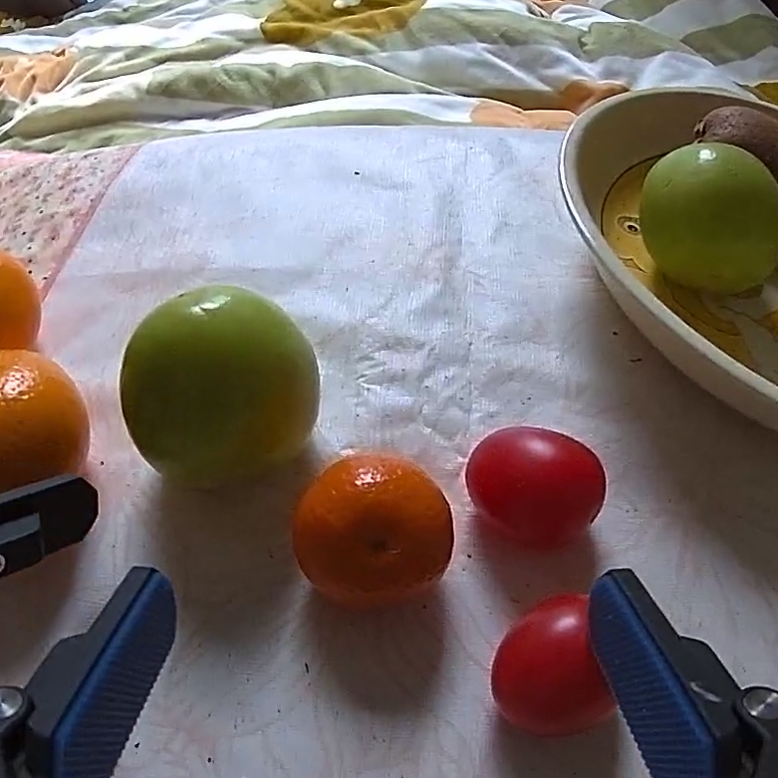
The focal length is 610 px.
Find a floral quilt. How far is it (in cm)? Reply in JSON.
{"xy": [337, 32], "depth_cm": 71.3}
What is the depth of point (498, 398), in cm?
18.1
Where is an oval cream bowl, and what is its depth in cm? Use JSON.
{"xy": [776, 417], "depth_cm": 14.2}
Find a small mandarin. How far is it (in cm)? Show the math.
Position in the image: (372, 531)
Opposite edges: (291, 540), (451, 514)
Size in the image = √((451 − 291)² + (540 − 514)²) = 162 px
Actual size ≈ 3.6 cm
Depth = focal length × actual size / size in the image = 610 × 3.6 / 162 = 13.6 cm
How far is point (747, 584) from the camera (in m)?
0.141
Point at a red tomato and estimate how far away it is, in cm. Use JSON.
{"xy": [542, 665], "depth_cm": 11.6}
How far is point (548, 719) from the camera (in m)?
0.114
